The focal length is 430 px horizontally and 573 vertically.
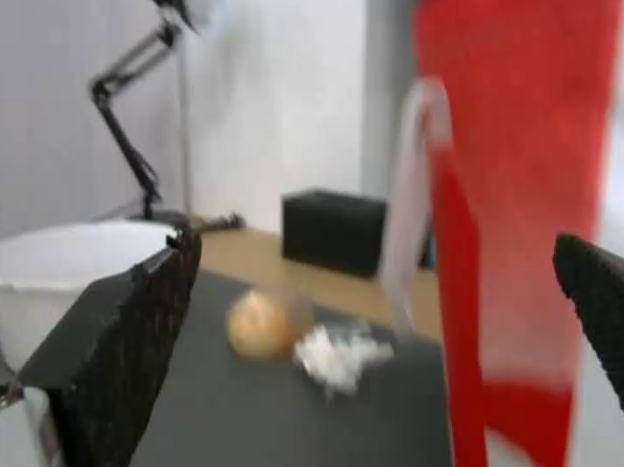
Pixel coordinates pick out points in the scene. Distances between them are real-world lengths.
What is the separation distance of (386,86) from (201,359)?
61.6cm

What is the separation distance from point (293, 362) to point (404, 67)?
65.3 cm

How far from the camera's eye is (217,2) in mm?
909

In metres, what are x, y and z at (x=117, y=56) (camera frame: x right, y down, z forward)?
(-0.540, -0.369, 1.238)

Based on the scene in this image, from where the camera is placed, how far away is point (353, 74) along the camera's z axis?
2.834 feet

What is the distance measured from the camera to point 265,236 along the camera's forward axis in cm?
101.5

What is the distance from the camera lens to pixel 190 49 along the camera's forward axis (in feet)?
3.690

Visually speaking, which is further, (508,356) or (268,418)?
(268,418)

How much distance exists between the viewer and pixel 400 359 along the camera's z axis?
0.539m

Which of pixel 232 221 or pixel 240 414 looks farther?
pixel 232 221

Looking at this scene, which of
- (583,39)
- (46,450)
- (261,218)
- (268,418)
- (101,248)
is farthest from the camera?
(261,218)

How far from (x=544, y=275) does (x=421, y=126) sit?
8.9 centimetres

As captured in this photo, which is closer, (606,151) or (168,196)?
(606,151)

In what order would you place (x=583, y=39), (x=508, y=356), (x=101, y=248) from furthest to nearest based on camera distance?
1. (x=101, y=248)
2. (x=508, y=356)
3. (x=583, y=39)

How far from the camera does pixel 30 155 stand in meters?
1.232

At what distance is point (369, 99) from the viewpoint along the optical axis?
890 millimetres

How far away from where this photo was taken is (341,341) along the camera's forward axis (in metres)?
0.562

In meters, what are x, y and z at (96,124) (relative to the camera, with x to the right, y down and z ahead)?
(-0.644, -0.244, 1.339)

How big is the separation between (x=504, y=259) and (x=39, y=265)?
59.6 centimetres

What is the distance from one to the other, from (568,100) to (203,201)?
3.647 feet

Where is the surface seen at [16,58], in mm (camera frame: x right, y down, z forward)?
(-764, -341, 1170)

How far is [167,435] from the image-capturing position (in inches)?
16.72
